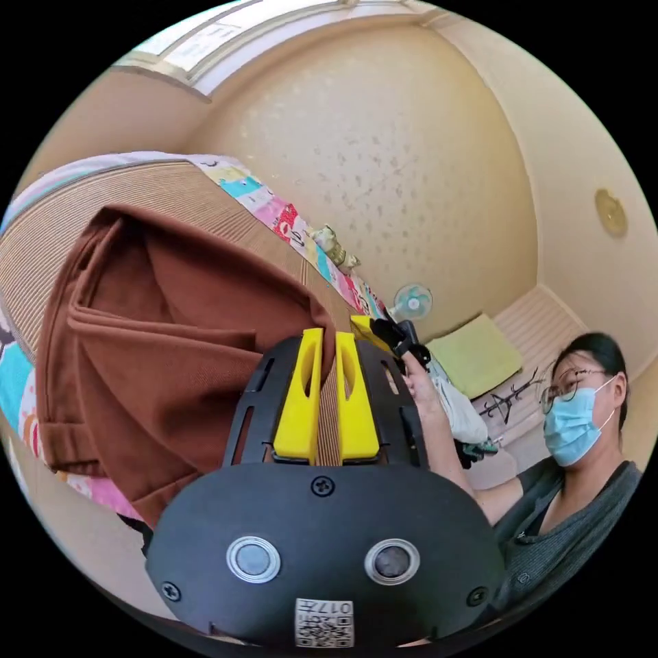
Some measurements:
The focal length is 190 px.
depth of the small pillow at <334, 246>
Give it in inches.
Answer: 55 in
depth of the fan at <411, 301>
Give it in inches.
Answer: 72 in
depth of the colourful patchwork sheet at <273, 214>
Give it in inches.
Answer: 38 in
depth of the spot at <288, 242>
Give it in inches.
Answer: 34 in
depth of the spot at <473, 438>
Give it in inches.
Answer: 28 in
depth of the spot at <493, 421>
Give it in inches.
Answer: 76 in
